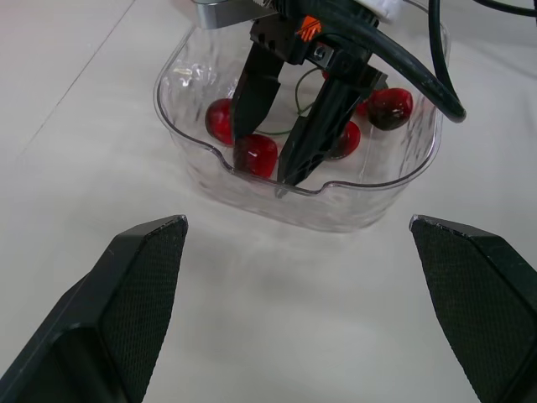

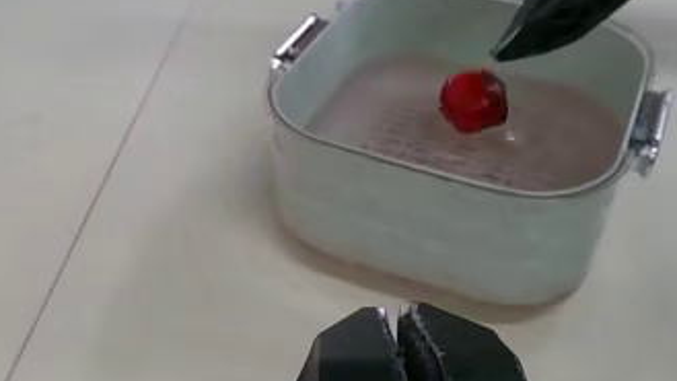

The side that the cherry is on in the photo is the right.
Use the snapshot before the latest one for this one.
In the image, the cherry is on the right.
